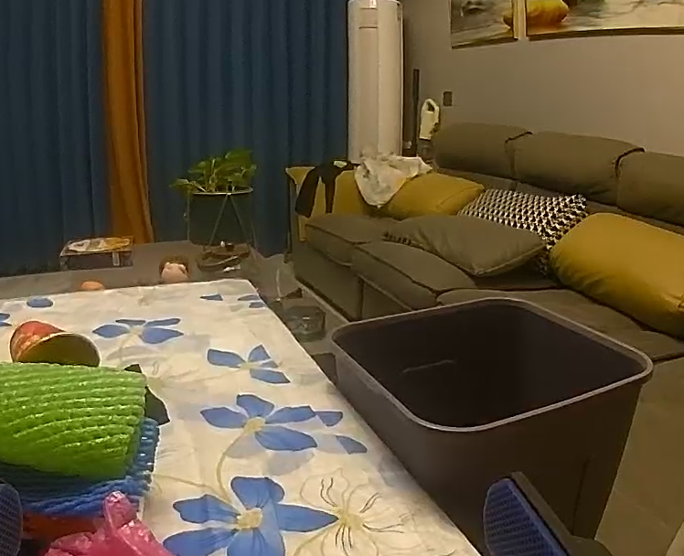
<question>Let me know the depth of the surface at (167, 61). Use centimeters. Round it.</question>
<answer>318 cm.</answer>
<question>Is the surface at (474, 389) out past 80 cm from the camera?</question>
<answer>No.</answer>
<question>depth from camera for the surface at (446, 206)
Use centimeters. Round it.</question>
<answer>256 cm.</answer>
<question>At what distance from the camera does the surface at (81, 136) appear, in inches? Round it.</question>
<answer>121 in.</answer>
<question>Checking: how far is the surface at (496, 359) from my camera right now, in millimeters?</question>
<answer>576 mm.</answer>
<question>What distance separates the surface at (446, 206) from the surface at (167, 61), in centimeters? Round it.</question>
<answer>192 cm.</answer>
